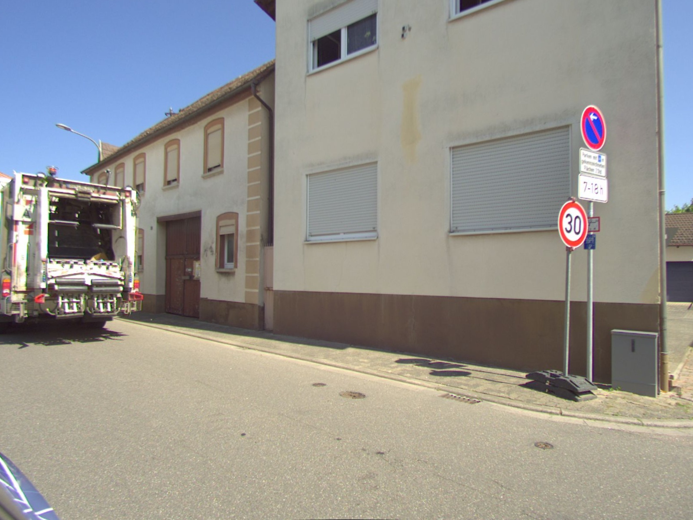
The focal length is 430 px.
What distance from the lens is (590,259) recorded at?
6.11 meters

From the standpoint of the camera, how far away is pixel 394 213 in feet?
27.0

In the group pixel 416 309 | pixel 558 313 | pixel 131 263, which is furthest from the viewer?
pixel 131 263

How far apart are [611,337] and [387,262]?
12.7 ft

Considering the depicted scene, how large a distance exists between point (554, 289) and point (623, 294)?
885 mm

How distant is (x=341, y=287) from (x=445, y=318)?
7.83ft

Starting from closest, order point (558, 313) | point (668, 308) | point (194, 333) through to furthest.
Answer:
1. point (668, 308)
2. point (558, 313)
3. point (194, 333)

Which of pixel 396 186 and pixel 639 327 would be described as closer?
pixel 639 327

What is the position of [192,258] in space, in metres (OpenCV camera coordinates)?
(-4.89, -0.05, 13.82)

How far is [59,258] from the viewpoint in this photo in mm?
7805

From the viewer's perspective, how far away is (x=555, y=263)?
646 centimetres

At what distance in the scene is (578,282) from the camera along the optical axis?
622 cm

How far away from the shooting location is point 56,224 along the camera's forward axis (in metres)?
7.86

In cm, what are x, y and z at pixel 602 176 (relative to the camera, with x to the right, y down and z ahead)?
(351, -111, 587)

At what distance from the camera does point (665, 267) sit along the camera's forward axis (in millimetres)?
5666

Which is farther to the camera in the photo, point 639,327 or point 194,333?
point 194,333

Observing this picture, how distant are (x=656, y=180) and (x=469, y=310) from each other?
3198mm

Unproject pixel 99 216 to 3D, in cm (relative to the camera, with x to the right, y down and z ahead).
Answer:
(-621, -107, 1092)

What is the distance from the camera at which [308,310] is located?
9587 mm

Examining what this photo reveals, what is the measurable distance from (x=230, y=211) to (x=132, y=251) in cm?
321

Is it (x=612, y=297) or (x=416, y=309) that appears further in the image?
(x=416, y=309)

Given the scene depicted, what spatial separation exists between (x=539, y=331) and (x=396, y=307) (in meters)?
2.55

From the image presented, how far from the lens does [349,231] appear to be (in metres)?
9.00
